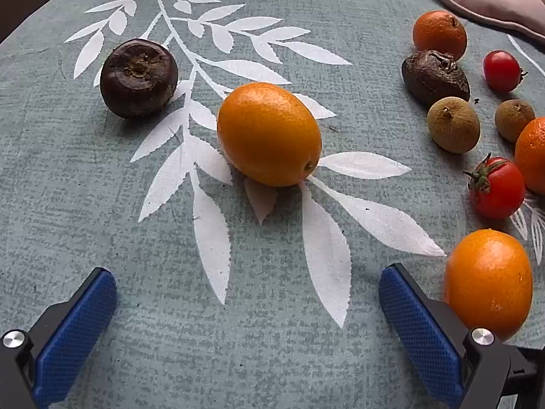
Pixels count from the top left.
If I exchange the positions of the red tomato at (x=496, y=182) and the dark purple fruit at (x=138, y=81), which way does the red tomato at (x=496, y=182) travel in this photo, left or right? -> left
If this photo were flipped horizontally, which side of the small orange at (x=269, y=135) would the small brown fruit at (x=453, y=121) appear on, left or right? -> left
Would pushing the small orange at (x=269, y=135) to the right, as seen from the camera, move it toward the red tomato at (x=496, y=182)? -> yes
Someone sharing the camera's viewpoint is told to glance toward the dark purple fruit at (x=138, y=81). With 12 o'clock straight ahead, should they glance nearer 3 o'clock or 9 o'clock? -> 9 o'clock
